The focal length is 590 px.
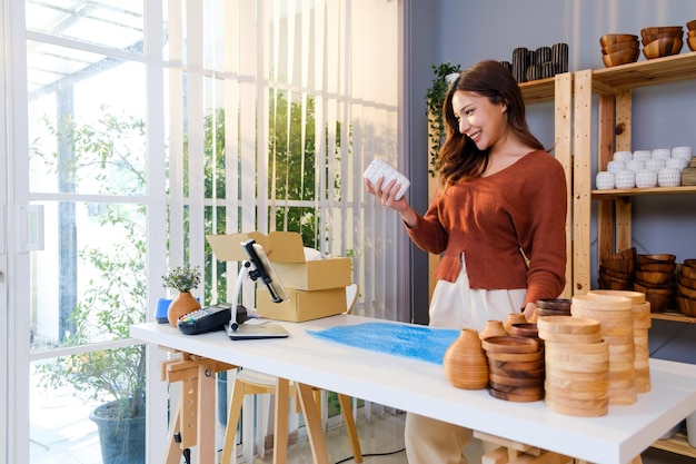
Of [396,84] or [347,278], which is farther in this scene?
[396,84]

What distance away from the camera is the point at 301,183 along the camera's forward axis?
9.88ft

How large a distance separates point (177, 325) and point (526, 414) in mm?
1136

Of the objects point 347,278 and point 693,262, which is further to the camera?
point 693,262

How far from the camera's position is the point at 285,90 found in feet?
9.62

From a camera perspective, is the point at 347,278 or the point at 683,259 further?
the point at 683,259

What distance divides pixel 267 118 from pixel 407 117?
41.4 inches

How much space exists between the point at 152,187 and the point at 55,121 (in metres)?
0.44

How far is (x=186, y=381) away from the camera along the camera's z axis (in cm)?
181

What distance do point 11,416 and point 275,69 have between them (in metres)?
1.85

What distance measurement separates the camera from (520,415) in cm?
98

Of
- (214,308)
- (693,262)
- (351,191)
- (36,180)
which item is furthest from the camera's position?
(351,191)

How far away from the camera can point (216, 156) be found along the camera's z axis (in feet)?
8.70

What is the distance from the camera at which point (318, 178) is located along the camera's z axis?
10.1 feet

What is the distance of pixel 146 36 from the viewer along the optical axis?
8.07 ft

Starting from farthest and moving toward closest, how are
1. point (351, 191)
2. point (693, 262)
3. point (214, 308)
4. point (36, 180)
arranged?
1. point (351, 191)
2. point (693, 262)
3. point (36, 180)
4. point (214, 308)

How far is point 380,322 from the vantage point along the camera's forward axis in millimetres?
1930

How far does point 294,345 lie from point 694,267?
1899mm

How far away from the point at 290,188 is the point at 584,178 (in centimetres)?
142

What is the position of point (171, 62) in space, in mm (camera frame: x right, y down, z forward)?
(-747, -716, 2504)

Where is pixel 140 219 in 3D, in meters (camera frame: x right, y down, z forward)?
(-0.86, -0.05, 2.46)

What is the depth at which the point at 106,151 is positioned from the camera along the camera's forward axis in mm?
2361

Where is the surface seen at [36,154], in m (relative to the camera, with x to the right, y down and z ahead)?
(-1.14, -0.28, 2.16)
